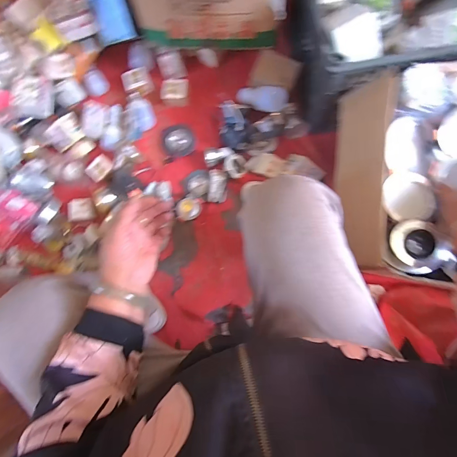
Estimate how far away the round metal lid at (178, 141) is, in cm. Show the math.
Edge pixels: (161, 141), (195, 141)
True span ≈ 9.6 cm
Span in pixels = 195 - 161 = 34 px
Focal length ≈ 310 px
Depth = focal length * true span / span in pixels = 310 * 9.6 / 34 = 87.5 cm
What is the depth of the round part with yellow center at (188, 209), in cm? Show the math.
Edge pixels: (175, 209), (201, 209)
True span ≈ 7.1 cm
Span in pixels = 201 - 175 = 26 px
Depth = focal length * true span / span in pixels = 310 * 7.1 / 26 = 84.7 cm
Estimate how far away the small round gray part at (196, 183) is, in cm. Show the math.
Edge pixels: (197, 170), (197, 197)
True span ≈ 7.5 cm
Span in pixels = 197 - 170 = 27 px
Depth = focal length * true span / span in pixels = 310 * 7.5 / 27 = 86.1 cm
